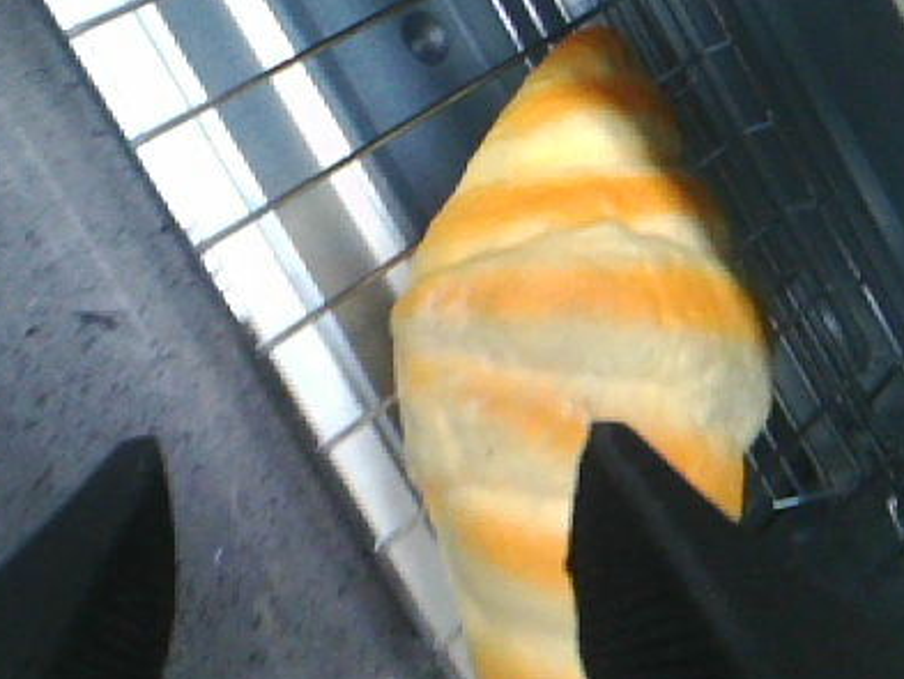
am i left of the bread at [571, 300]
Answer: yes
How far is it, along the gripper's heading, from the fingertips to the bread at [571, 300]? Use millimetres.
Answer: 83 millimetres
